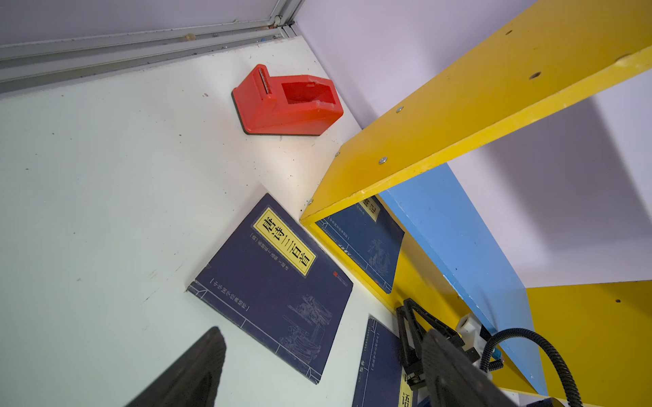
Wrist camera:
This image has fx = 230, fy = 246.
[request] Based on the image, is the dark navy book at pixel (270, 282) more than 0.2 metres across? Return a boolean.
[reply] false
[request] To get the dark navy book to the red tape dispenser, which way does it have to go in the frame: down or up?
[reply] up
